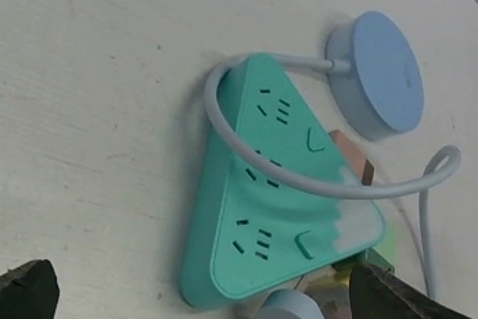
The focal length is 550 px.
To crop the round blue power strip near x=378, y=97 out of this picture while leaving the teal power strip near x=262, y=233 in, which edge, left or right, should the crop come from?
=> Right
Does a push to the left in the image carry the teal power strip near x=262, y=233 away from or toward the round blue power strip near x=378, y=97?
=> Away from
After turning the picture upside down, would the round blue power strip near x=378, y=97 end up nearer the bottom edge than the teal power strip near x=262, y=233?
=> Yes
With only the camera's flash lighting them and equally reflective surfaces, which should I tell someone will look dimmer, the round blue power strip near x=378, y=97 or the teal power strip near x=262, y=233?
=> The round blue power strip
